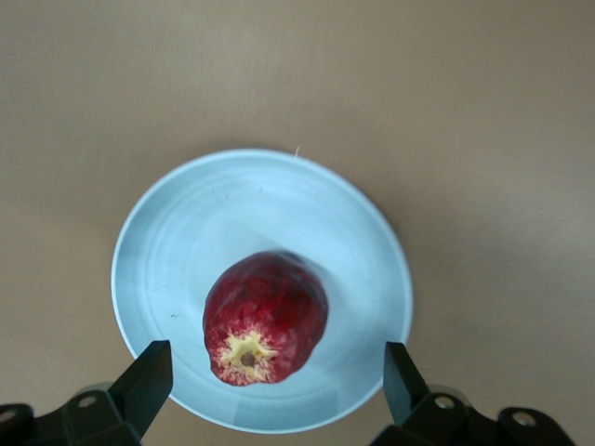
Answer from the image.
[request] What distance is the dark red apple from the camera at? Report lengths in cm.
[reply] 17.4
